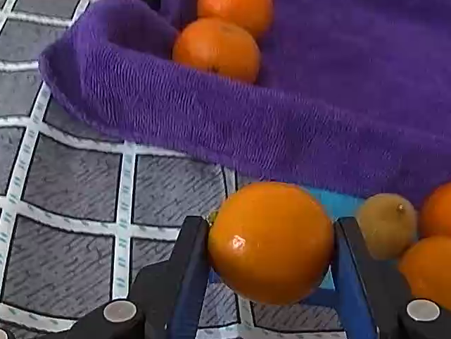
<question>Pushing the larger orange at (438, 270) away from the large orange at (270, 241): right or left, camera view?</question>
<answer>right</answer>
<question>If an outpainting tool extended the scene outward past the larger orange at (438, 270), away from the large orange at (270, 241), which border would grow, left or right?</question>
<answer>right</answer>
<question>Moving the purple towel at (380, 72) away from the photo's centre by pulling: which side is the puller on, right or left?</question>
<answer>right</answer>
